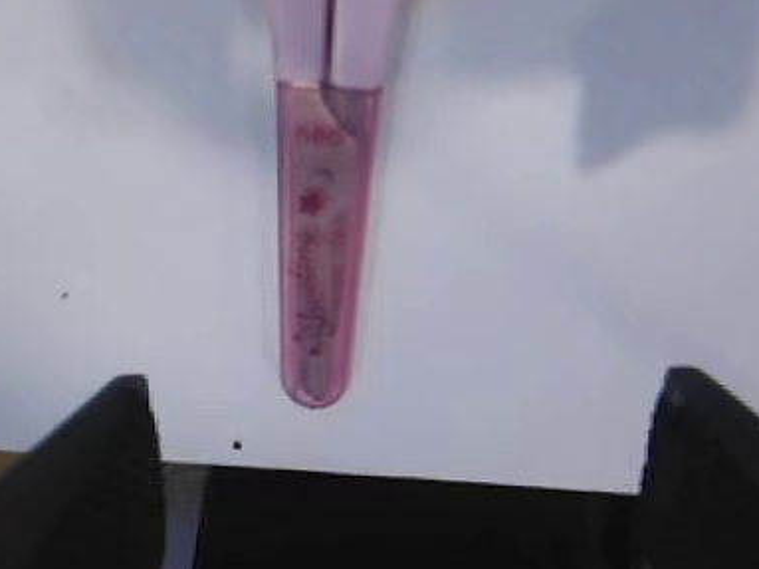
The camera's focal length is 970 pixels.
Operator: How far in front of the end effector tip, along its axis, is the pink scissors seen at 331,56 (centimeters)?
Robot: ~6.1 cm
